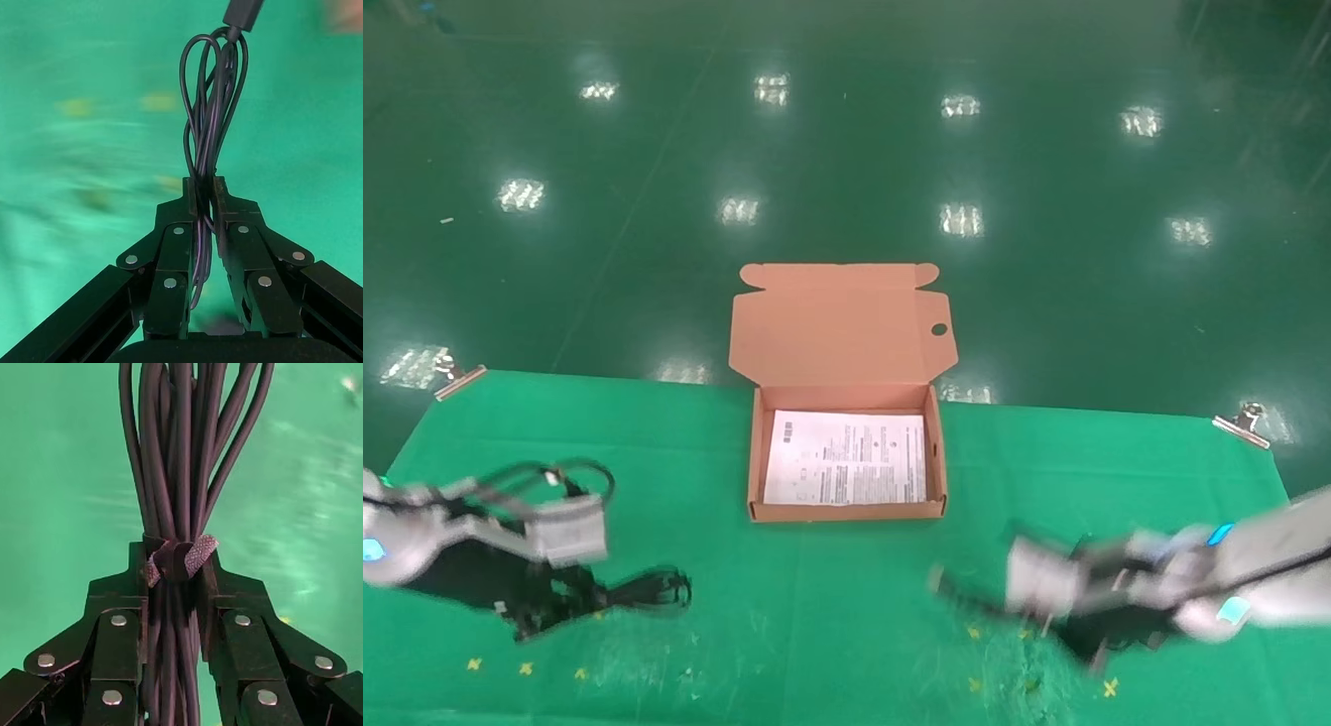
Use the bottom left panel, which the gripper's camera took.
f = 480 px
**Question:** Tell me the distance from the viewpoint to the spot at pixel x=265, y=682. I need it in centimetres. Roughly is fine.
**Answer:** ~10 centimetres

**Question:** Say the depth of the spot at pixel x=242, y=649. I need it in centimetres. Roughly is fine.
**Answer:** ~11 centimetres

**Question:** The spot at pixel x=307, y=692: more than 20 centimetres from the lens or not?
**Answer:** no

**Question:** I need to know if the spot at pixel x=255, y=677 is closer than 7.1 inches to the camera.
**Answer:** yes

